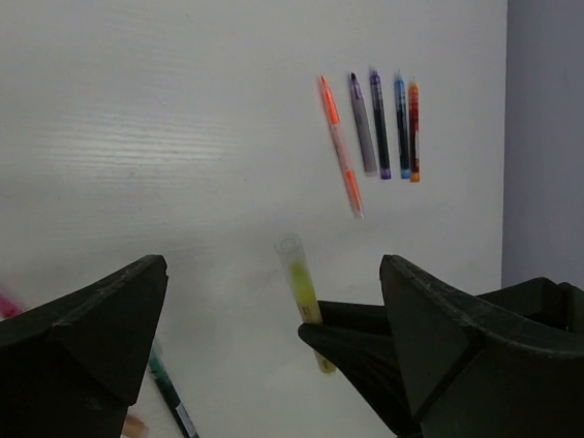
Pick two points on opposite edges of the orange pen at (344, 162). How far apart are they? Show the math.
Actual span ≈ 14.4 cm
Opposite edges: (321, 76), (360, 217)
Span in the image = √((360 − 321)² + (217 − 76)²) = 146 px
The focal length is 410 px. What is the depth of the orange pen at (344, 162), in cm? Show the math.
Distance = focal length × actual span / span in the image = 410 × 14.4 / 146 = 40.4 cm
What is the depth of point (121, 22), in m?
0.25
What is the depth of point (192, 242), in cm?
29.3
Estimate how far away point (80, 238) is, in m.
0.24
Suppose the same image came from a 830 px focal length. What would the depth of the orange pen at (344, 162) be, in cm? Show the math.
Distance = focal length × actual span / span in the image = 830 × 14.4 / 146 = 81.9 cm
